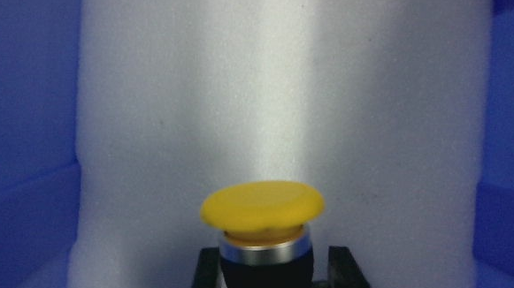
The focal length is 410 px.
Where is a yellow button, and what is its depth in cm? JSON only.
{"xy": [271, 210], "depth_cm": 14.2}
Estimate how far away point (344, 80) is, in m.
0.179
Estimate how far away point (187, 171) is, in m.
0.175
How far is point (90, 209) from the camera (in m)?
0.172
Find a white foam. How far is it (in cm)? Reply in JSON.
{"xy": [308, 49], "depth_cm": 17.8}
